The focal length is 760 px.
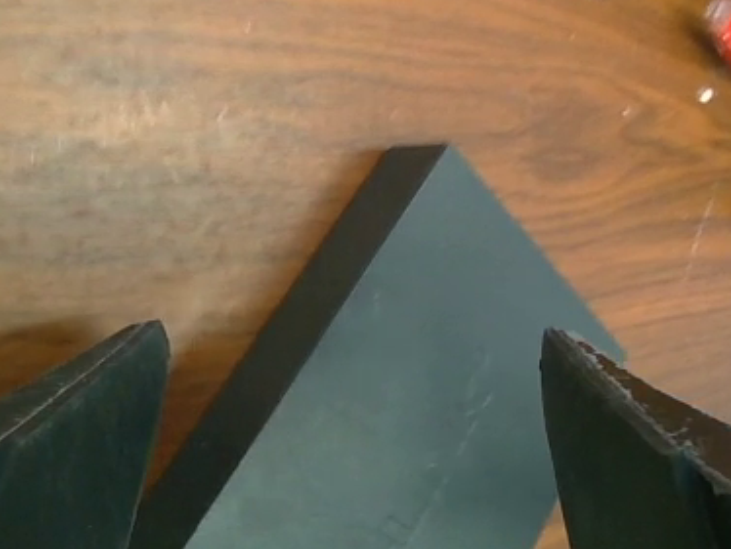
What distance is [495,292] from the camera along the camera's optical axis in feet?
0.664

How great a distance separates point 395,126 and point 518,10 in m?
0.063

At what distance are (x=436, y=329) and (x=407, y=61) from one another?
0.248ft

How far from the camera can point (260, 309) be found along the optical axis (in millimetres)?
190

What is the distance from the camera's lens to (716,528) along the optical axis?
72 mm

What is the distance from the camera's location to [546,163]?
0.246 meters

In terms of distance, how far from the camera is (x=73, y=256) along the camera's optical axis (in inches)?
6.43

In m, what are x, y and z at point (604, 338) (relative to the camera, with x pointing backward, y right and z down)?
(-0.232, 0.073, 0.020)

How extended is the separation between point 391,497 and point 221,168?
8.9 cm

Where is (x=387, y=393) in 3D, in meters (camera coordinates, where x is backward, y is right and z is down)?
(-0.184, 0.005, 0.028)

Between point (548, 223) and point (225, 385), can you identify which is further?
point (548, 223)

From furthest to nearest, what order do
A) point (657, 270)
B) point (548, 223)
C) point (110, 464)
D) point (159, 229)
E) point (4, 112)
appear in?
point (657, 270)
point (548, 223)
point (159, 229)
point (4, 112)
point (110, 464)

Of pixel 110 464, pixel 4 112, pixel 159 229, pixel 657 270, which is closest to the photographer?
pixel 110 464

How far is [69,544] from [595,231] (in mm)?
204

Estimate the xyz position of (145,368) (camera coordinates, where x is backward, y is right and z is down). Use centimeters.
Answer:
(-14.0, -3.9, 1.7)

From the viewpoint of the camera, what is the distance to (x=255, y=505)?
0.545ft

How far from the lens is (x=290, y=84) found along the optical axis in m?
0.189

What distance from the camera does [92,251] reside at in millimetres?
166

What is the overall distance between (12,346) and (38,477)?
6.9cm

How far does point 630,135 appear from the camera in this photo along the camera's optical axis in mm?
270

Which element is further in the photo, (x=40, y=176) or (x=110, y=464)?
(x=40, y=176)

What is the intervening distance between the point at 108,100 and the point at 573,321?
0.460 ft

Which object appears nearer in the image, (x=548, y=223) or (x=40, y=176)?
(x=40, y=176)
